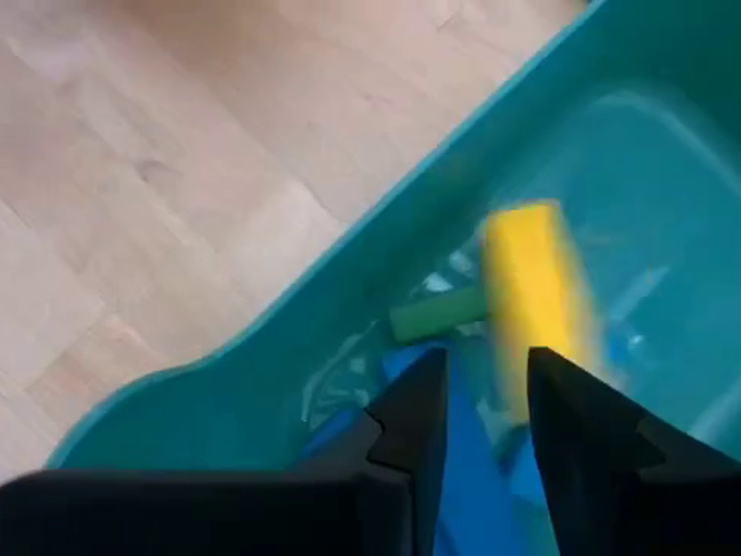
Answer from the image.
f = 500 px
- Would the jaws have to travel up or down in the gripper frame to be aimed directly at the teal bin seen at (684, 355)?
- Down
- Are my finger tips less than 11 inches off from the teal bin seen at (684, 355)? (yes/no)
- Yes
